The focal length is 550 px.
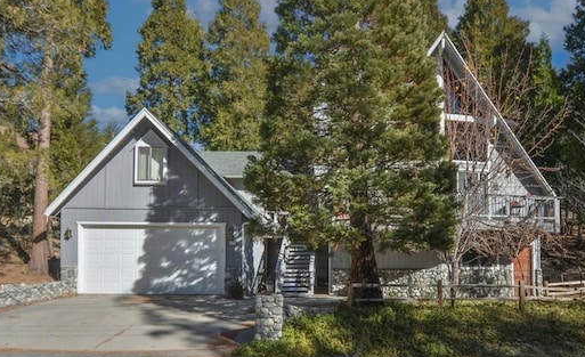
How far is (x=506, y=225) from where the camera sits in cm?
1559

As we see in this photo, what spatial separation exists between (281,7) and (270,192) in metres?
3.93

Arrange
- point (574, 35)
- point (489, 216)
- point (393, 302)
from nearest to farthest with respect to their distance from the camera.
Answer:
1. point (393, 302)
2. point (489, 216)
3. point (574, 35)

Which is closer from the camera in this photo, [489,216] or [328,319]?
[328,319]

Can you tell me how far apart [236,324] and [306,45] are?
6093 millimetres

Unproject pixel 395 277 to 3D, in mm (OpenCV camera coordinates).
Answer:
(3327, 3215, 17741)

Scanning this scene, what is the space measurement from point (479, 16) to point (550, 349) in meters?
22.9

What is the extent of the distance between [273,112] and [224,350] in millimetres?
4848

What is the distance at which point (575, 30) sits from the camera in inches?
991

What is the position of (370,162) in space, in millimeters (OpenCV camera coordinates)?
(1573, -324, 11116)

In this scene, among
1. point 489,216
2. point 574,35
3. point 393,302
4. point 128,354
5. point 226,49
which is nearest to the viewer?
point 128,354

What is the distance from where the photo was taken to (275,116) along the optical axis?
37.0 ft

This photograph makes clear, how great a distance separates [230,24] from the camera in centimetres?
3065

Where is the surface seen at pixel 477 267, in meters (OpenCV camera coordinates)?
(6.10, 2.94, 18.05)

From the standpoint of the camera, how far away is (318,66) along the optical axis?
36.8 ft

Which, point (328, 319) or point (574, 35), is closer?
point (328, 319)

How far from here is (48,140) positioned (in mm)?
18803

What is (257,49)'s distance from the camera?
100 ft

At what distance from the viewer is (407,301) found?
12.2m

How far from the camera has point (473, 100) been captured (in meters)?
14.6

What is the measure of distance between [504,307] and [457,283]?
2677 mm

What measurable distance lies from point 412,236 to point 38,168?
949cm

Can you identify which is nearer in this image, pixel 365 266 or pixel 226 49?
pixel 365 266
